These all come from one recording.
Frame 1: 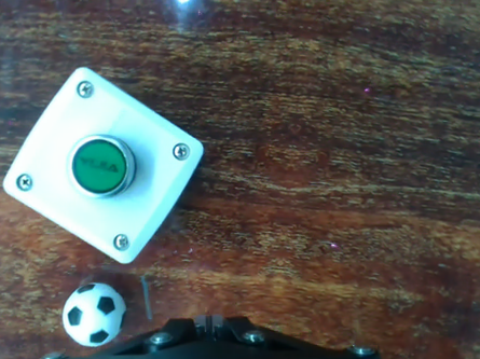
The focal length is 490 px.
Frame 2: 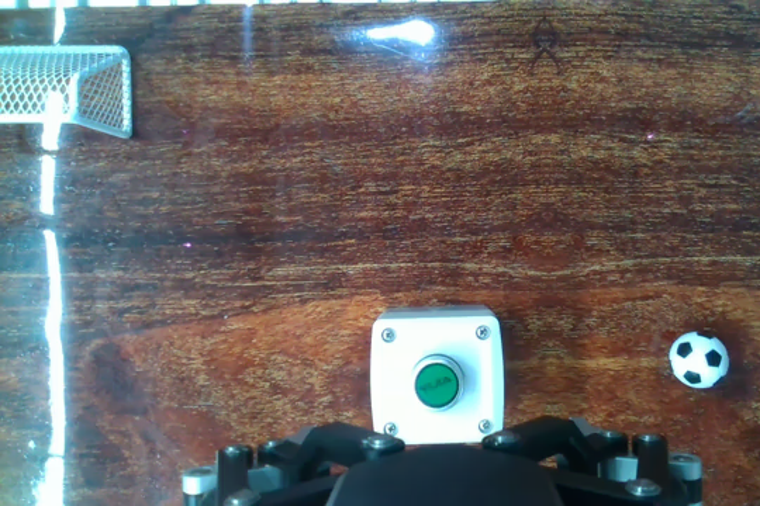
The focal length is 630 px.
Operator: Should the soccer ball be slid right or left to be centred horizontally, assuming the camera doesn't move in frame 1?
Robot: Right
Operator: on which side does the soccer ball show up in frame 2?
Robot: Right
